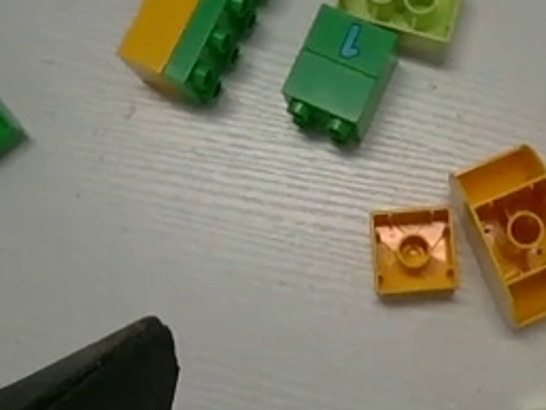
In the real scene, point <413, 255> and point <71, 264> are separated by 13.8 centimeters, point to point.
The camera depth at point <419, 117> is 34.3 centimeters.
Seen from the camera, point <122, 383> lies at a depth of 12.9 centimeters.
The distance from the camera to point <71, 264> is 35.4 centimeters.
From point <122, 383> to point <364, 41> it is 21.7 centimeters.
The distance between the camera and point <251, 266> comes out to 34.3 centimeters.
